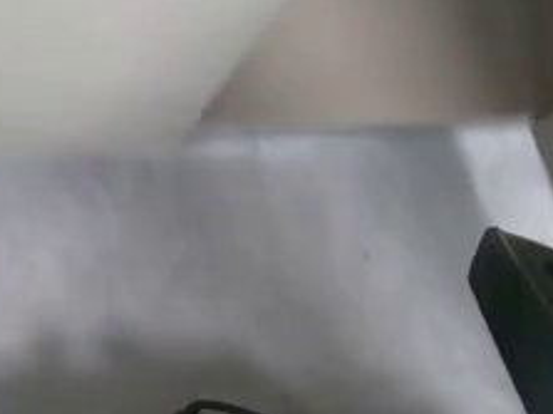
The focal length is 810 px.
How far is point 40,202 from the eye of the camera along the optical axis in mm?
796

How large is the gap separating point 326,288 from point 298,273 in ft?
0.113

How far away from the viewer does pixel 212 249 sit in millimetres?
855

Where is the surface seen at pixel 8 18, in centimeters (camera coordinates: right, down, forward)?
(-15.3, -10.8, 45.3)

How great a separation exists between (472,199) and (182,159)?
1.123 feet

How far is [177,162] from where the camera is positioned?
86.6 centimetres

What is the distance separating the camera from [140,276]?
818 mm

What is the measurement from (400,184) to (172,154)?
0.265m

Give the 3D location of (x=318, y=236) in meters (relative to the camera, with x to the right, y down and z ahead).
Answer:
(0.041, 0.033, 0.905)

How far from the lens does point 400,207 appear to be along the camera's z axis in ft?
3.119

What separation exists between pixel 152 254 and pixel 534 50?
434mm

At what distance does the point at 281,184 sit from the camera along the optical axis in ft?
2.967

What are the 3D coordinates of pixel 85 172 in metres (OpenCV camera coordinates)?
(-0.199, -0.037, 0.825)

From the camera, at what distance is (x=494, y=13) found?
88.6 centimetres

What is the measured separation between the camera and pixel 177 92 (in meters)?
0.618

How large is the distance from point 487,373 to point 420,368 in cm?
7.8

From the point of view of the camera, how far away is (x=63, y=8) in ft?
1.490
